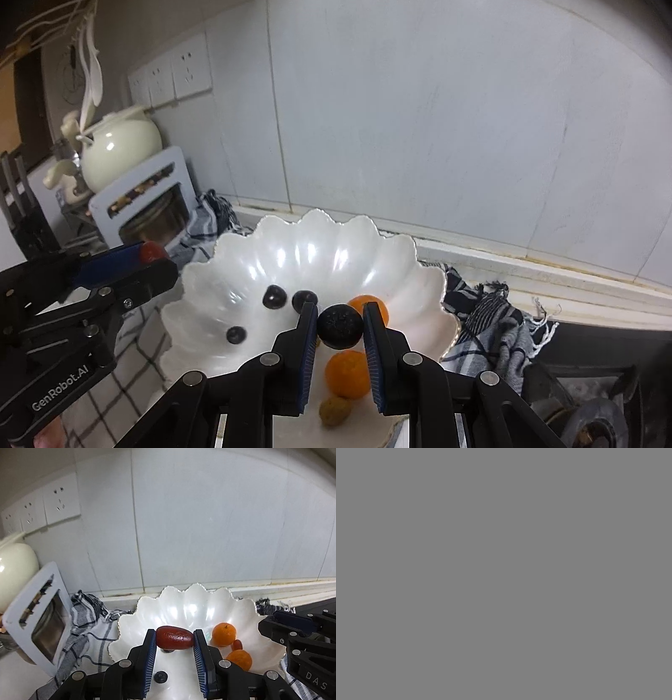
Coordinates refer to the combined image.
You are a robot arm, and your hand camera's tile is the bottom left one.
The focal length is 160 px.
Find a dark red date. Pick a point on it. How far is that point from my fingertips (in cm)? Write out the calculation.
Where the fingertips would meet: pixel (174, 634), depth ≈ 13.1 cm
Dark red date: pixel (174, 637), depth ≈ 11.5 cm
Ahead = object depth - fingertip depth = 11.5 - 13.1 = -1.6 cm
Right of the fingertips ≈ 0.0 cm
Down from the fingertips ≈ -0.2 cm
Distance = √(ahead² + right² + down²) = √((-1.6)² + 0.0² + (-0.2)²) = 1.6 cm
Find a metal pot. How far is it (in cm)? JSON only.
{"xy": [50, 634], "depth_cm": 25.1}
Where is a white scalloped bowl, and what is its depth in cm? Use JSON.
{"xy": [189, 603], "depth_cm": 34.3}
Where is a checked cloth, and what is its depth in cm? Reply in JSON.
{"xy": [83, 624], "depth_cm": 29.7}
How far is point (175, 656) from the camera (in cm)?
27.2
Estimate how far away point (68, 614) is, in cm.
31.1
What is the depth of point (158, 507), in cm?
26.0
